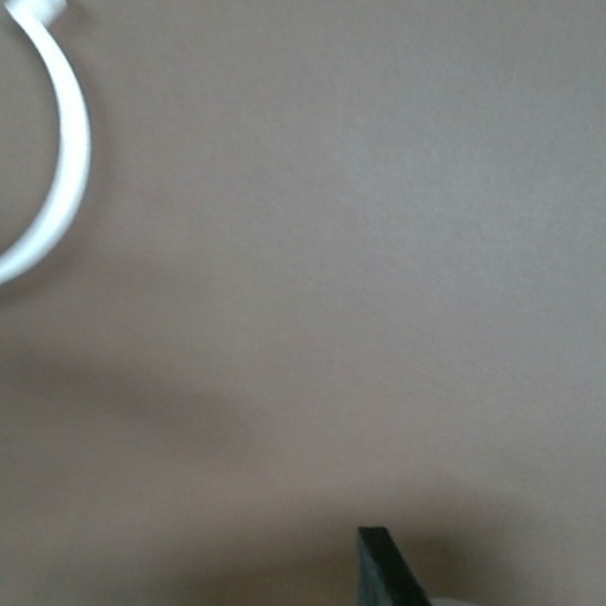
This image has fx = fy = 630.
Horizontally speaking, is the white C-shaped strip at (38, 0) right of the tool tip?
No
Still short of the white C-shaped strip at (38, 0) after the jaws advance 9.8 centimeters straight ahead?
Yes
To aim the TCP right at the white C-shaped strip at (38, 0), is that up or down in the image?
It's up.
